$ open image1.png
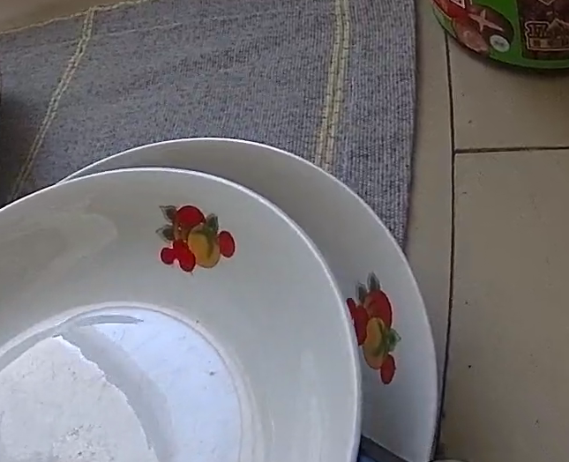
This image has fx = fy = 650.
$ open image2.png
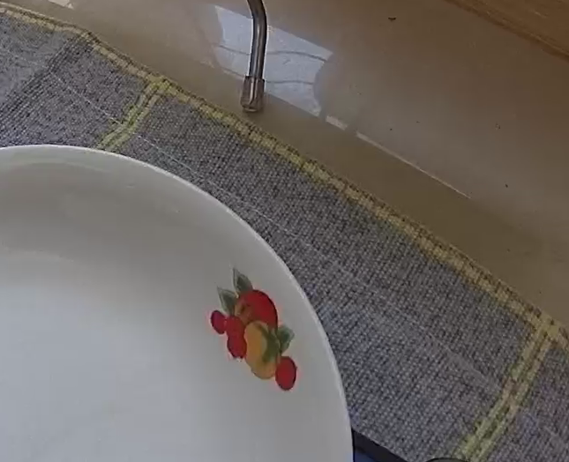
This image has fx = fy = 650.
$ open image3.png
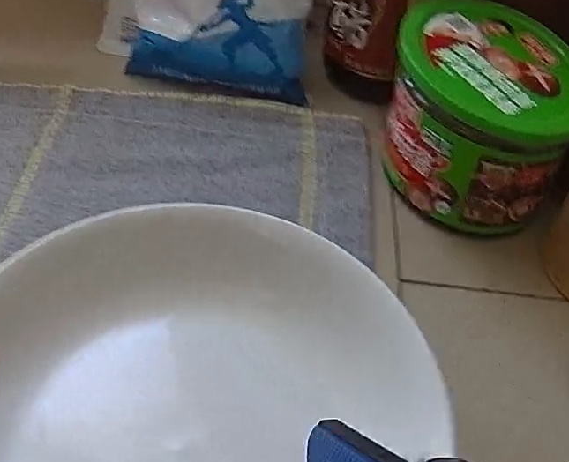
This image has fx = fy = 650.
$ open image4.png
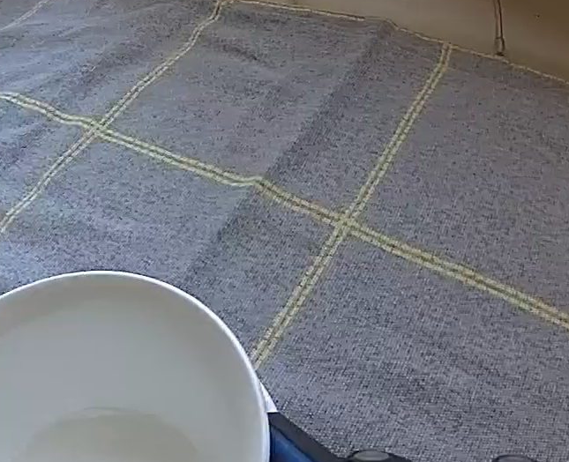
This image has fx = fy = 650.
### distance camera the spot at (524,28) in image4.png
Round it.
41 centimetres.

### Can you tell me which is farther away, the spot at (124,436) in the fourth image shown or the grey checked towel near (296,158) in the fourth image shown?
The grey checked towel near (296,158) in the fourth image shown.

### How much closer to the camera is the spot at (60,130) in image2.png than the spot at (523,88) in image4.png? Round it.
15 centimetres.

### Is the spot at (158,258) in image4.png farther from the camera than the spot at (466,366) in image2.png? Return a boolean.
True

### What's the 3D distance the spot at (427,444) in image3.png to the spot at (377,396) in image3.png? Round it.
3 centimetres.

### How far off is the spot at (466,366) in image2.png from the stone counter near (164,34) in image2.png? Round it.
16 centimetres.

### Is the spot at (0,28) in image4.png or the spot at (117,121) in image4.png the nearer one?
The spot at (117,121) in image4.png.

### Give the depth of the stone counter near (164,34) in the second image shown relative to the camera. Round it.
24 centimetres.

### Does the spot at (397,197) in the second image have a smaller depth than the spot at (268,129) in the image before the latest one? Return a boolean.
True

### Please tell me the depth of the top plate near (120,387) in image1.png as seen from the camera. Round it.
17 centimetres.

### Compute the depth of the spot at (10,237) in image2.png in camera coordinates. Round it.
18 centimetres.

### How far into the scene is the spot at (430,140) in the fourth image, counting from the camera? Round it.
34 centimetres.

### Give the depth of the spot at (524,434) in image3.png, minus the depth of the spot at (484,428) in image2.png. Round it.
11 centimetres.

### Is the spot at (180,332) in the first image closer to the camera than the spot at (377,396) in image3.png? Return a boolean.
True

